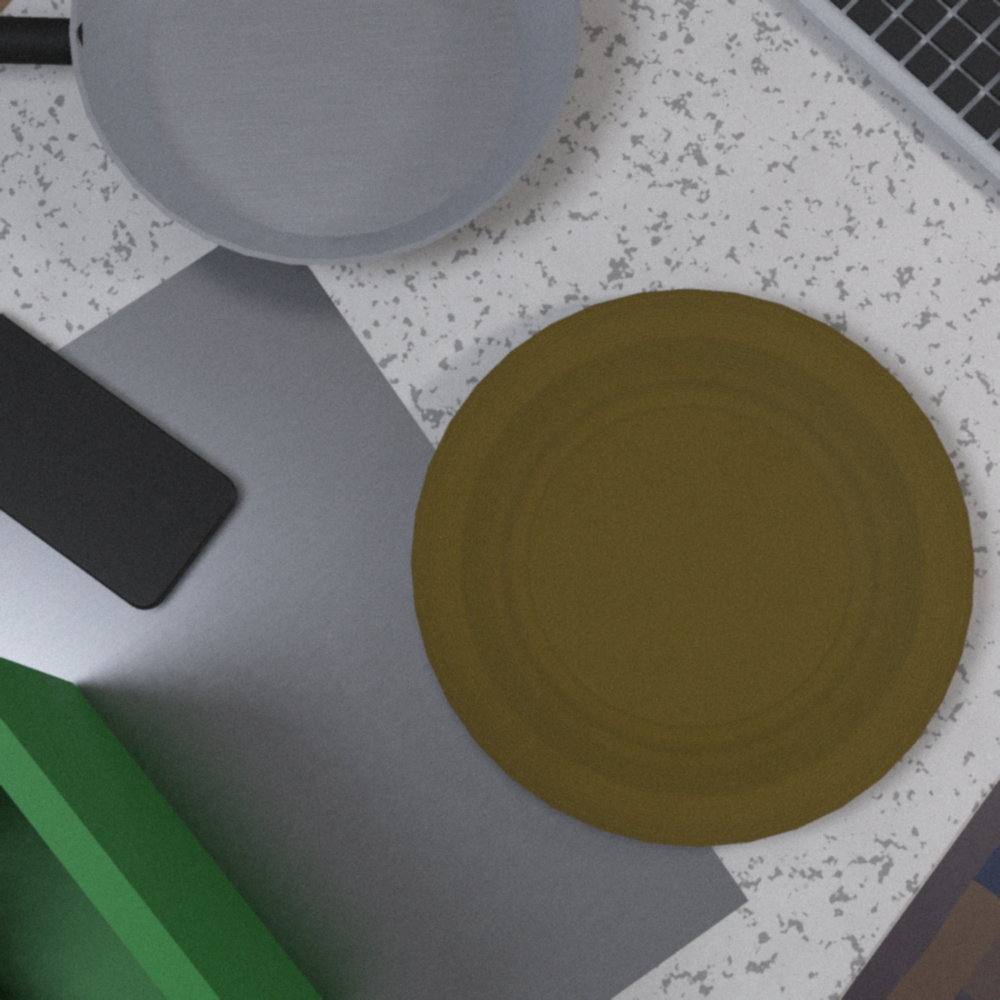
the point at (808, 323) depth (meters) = 0.893
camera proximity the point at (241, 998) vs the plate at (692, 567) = point at (241, 998)
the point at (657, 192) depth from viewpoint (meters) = 0.923
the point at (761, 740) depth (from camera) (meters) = 0.869
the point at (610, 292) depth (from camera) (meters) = 0.914
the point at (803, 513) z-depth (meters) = 0.891
